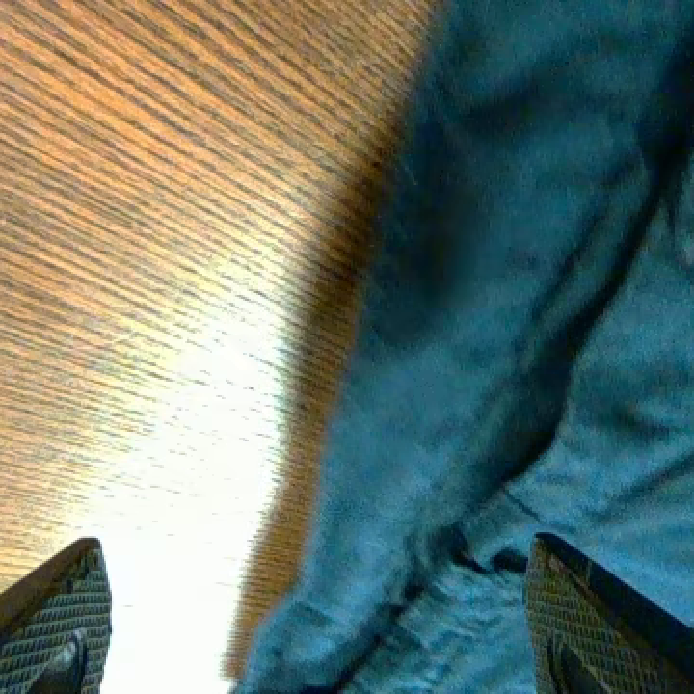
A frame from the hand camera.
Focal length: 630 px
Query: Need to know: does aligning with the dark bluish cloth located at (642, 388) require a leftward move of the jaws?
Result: No
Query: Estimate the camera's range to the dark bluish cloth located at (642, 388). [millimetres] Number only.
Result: 140
